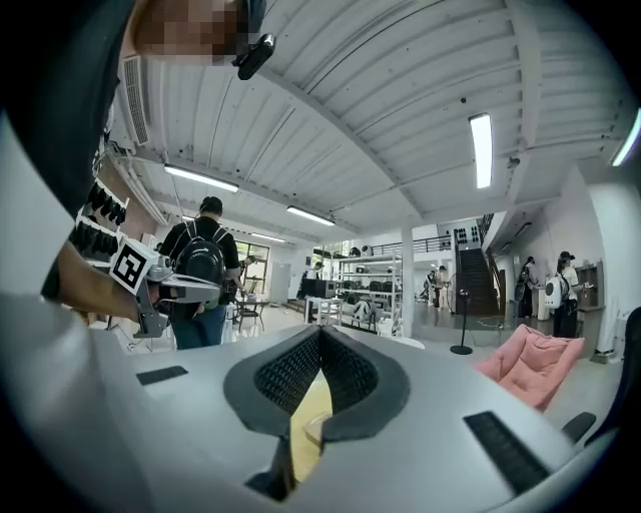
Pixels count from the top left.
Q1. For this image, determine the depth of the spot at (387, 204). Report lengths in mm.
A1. 3088 mm or so.

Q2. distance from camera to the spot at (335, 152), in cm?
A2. 189.6 cm from the camera.

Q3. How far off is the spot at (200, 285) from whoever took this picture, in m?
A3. Roughly 0.233 m from the viewpoint.

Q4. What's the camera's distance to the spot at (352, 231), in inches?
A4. I'd estimate 174.9 in.

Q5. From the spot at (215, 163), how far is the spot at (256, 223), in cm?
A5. 260.2 cm or so.

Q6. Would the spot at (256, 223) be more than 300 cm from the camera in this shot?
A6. yes

